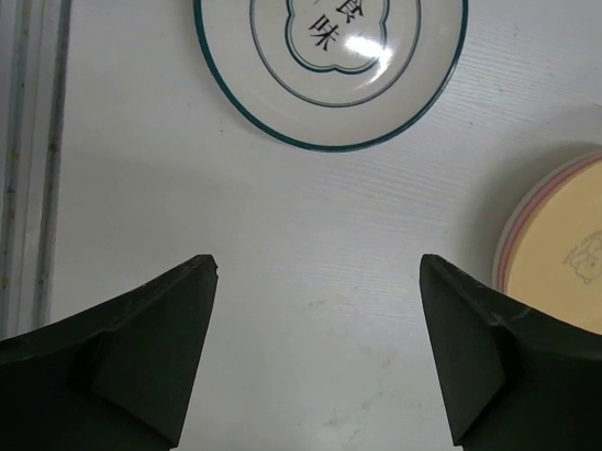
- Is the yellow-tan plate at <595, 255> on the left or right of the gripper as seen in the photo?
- Right
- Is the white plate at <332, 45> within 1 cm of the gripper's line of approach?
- No
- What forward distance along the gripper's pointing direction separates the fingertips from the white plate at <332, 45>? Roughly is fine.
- Roughly 20 cm
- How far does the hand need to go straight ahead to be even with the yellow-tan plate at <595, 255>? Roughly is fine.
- Roughly 13 cm
